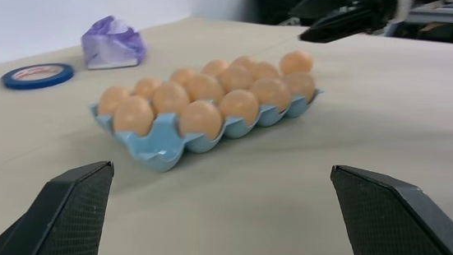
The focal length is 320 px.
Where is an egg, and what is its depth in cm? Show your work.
Position in the image: (135, 114)
Edge pixels: (116, 112), (154, 118)
Size in pixels = sqrt((154 - 116)^2 + (118 - 112)^2) = 38 px
Real size: about 3.7 cm
Depth = focal length * real size / size in pixels = 320 * 3.7 / 38 = 31.2 cm
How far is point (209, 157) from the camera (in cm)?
31.8
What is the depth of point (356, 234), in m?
0.088
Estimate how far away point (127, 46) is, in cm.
58.8
